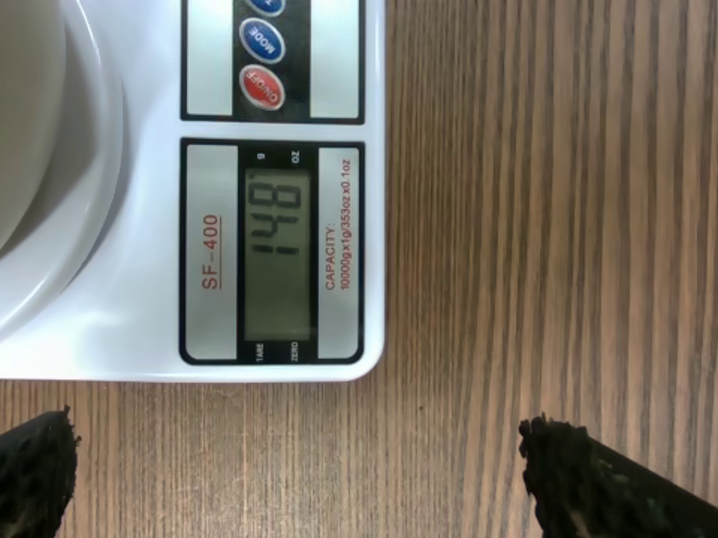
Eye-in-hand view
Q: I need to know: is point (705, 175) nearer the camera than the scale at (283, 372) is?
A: No.
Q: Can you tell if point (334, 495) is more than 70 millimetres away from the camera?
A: Yes.
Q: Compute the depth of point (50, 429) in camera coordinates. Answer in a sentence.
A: The distance from the camera to point (50, 429) is 8.1 centimetres.
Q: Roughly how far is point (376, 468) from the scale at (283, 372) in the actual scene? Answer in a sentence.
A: Going straight from point (376, 468) to the scale at (283, 372) covers 5.2 centimetres.
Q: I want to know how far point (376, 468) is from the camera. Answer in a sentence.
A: The camera is separated from point (376, 468) by 16.8 centimetres.
